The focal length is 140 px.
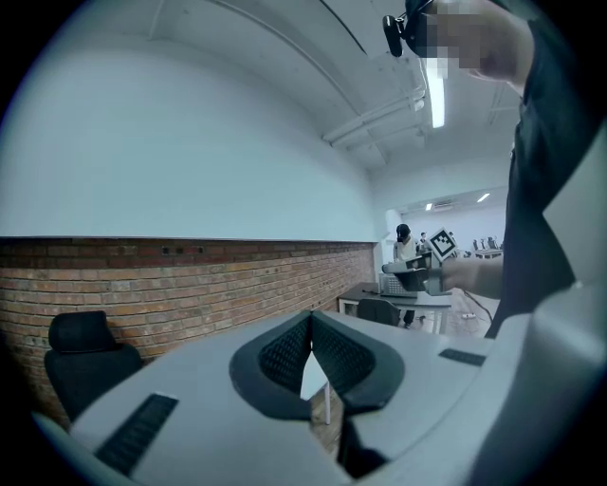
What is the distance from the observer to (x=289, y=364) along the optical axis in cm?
7.7

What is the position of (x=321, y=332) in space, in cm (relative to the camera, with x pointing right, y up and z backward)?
(1.1, -6.5, -9.3)

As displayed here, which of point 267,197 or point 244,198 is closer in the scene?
point 244,198

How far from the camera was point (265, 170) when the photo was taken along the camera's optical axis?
0.951 metres

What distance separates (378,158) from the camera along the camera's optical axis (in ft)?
8.404

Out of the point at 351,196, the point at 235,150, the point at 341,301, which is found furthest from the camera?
the point at 351,196

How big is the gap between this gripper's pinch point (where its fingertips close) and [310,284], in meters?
1.317

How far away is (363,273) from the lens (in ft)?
7.965

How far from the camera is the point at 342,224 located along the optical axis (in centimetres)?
171.3

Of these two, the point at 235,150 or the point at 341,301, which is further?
the point at 341,301

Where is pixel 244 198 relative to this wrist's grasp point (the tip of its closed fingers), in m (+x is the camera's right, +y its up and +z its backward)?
(-0.383, 0.320, -0.708)

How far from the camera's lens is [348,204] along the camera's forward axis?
1.920 metres

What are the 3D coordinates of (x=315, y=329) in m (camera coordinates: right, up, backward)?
(0.007, -0.066, -0.098)

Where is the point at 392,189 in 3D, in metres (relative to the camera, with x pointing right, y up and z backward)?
(1.877, 1.149, -2.721)

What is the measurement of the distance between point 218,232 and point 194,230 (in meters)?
0.122

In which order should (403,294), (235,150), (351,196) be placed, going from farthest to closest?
(351,196), (403,294), (235,150)

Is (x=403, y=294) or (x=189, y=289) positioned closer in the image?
(x=189, y=289)

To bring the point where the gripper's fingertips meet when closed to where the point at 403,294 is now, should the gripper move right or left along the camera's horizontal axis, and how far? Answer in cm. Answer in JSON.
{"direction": "right", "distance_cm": 103.5}

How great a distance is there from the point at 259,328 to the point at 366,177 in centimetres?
347.3

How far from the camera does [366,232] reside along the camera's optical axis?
2357mm

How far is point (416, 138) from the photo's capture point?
6.726 ft

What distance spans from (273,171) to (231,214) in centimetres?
49.2

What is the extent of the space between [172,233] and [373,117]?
231.7 centimetres

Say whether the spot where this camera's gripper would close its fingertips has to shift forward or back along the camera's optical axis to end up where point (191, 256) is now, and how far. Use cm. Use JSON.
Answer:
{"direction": "forward", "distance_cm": 57.1}

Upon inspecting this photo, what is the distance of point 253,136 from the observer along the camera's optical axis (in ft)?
2.915

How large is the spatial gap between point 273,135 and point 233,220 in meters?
0.842

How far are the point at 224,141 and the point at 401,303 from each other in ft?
6.484
